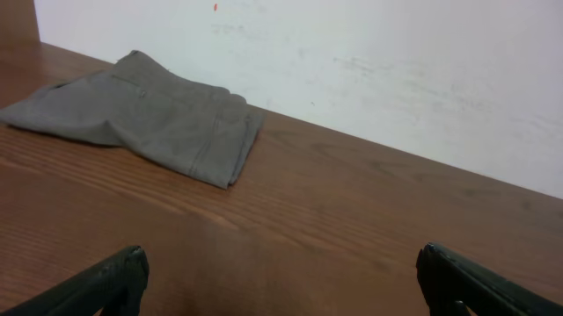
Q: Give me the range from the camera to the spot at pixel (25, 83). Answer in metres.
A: 0.431 metres.
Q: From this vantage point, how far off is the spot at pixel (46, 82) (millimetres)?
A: 453 millimetres.
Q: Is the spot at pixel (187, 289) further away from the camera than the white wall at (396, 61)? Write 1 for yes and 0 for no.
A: 0
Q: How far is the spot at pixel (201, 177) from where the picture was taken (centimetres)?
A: 35.6 centimetres.
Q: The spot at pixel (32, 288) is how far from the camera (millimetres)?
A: 211 millimetres.
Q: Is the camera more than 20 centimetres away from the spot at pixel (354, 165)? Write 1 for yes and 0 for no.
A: 1
